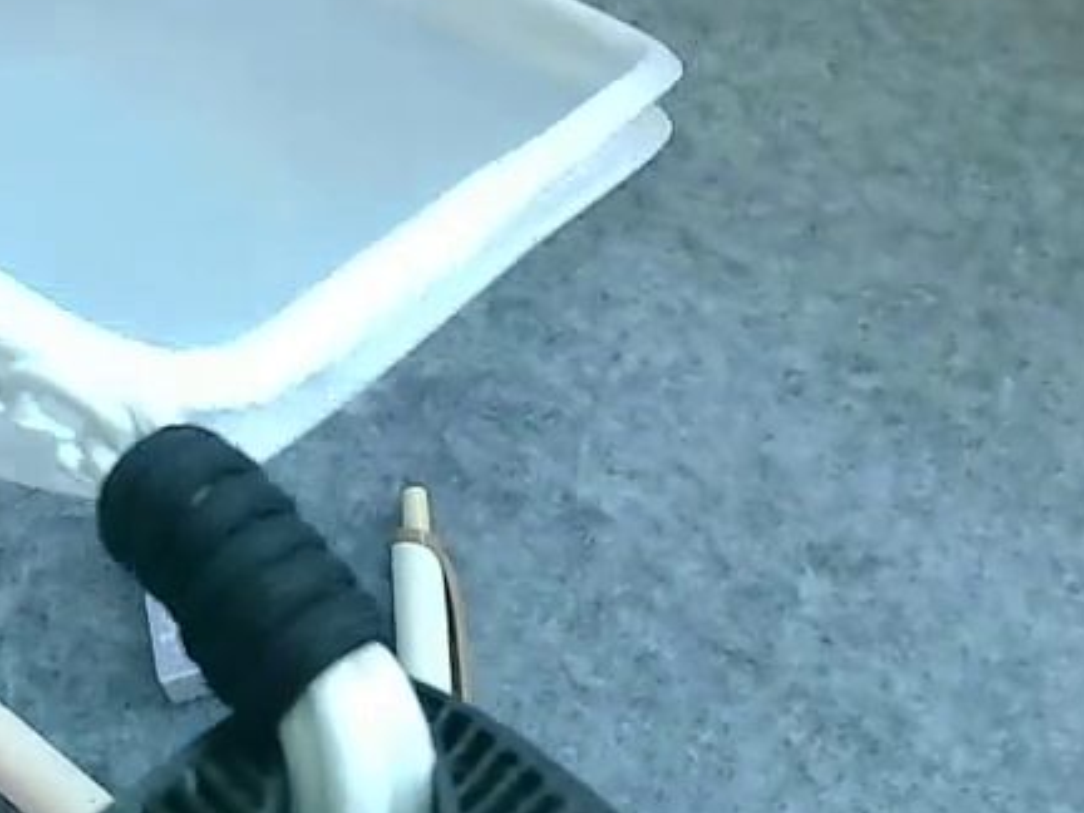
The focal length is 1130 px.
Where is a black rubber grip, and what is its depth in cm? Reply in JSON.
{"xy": [237, 560], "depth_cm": 10.9}
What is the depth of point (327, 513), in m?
0.25
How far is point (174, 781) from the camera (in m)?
0.10
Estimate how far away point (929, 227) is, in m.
0.29
